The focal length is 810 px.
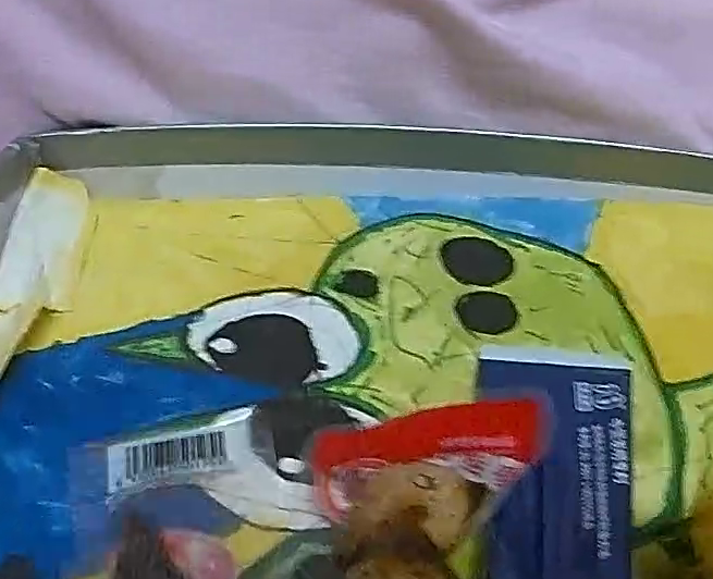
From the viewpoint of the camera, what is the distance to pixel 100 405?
21.7 cm

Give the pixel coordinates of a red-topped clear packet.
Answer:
[418,488]

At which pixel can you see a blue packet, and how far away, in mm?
[572,479], 190 mm

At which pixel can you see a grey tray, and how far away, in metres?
[375,139], 0.275 metres

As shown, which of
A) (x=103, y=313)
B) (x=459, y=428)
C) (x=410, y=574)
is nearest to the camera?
(x=410, y=574)

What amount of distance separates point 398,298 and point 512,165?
0.067 metres

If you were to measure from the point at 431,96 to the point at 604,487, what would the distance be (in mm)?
142

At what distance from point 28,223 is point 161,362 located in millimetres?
75

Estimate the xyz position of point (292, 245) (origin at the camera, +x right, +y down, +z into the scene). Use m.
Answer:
(-0.021, -0.015, 0.270)

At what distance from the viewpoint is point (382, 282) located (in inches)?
10.16

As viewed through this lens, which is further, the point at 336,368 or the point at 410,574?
the point at 336,368

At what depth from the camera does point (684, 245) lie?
0.890 ft

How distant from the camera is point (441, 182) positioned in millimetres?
281

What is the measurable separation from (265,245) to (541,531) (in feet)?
0.449

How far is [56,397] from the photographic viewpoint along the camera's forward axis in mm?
218

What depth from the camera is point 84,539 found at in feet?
0.604

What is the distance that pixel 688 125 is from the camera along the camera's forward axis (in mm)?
273

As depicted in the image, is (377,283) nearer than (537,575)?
No

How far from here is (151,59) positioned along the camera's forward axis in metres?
0.262

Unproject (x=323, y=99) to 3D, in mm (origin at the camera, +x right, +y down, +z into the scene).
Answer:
(-9, -64, 271)
